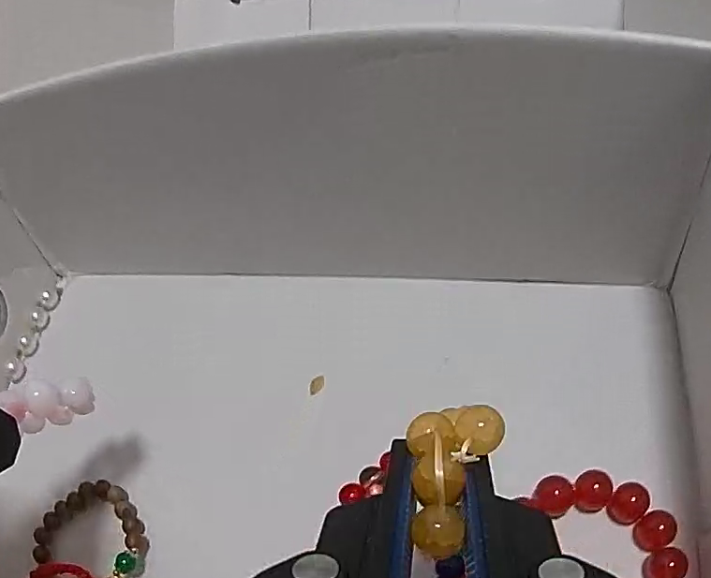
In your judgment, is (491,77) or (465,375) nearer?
(491,77)

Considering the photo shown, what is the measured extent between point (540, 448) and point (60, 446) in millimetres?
213

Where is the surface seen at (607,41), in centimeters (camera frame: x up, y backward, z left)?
(7.9, -15.7, -7.6)

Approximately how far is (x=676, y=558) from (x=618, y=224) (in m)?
0.130

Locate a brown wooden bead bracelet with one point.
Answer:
(96, 533)

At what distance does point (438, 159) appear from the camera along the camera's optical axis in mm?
208

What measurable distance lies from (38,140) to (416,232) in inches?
7.08

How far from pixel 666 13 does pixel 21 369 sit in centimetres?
37.7

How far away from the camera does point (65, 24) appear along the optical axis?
299mm

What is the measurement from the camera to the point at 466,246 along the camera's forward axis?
0.782 ft

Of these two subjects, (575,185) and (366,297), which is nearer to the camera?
(575,185)

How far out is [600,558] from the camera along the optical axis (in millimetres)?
166

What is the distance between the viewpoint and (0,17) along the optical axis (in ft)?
0.811

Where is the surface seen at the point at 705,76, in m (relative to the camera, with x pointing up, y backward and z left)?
(0.072, -0.154, -0.111)

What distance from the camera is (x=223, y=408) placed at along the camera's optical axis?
0.235m

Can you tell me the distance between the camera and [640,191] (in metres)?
0.196

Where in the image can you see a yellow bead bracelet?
(443,458)

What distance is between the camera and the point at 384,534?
8.6 centimetres

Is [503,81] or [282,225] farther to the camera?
[282,225]
